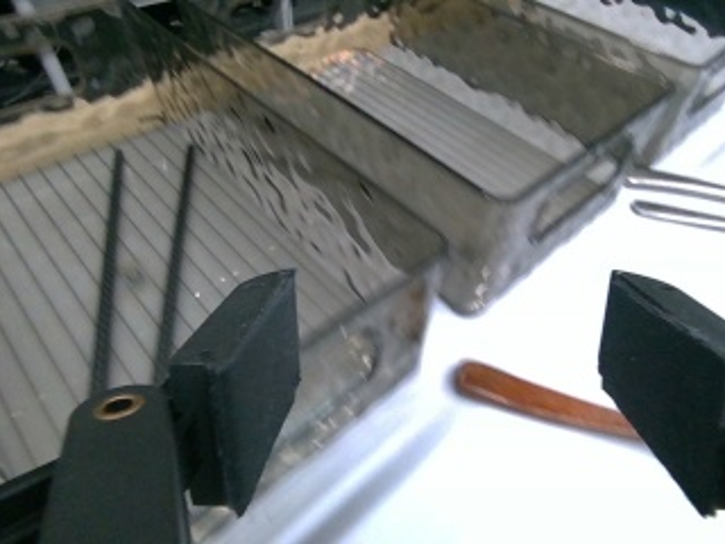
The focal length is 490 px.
Operator: I need to know: is the chopsticks seen at (180, 245) over 40 centimetres from the camera?
Robot: No
Operator: I need to know: is point (547, 109) over 60 centimetres from the camera?
Robot: No
Operator: I need to know: is point (481, 266) over 30 centimetres from the camera?
Robot: No
Operator: I need to know: is point (16, 82) over 51 centimetres from the camera?
Robot: No
Operator: I need to know: is point (660, 411) over 3.8 centimetres from the camera?
Robot: Yes
Operator: I need to know: is point (304, 250) over 60 centimetres from the camera?
Robot: No
